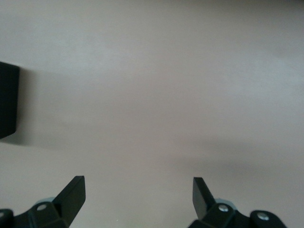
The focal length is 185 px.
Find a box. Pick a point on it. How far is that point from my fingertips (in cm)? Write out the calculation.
Where the fingertips would meet: at (141, 181), depth ≈ 16.4 cm
Box: at (8, 99), depth ≈ 54.3 cm
Ahead = object depth - fingertip depth = 54.3 - 16.4 = 37.9 cm
Right of the fingertips ≈ -42.0 cm
Down from the fingertips ≈ -10.4 cm
Distance = √(ahead² + right² + down²) = √(37.9² + (-42.0)² + (-10.4)²) = 57.5 cm
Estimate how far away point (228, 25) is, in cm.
54.3
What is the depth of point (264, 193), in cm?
61.3
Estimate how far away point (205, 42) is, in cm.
55.2
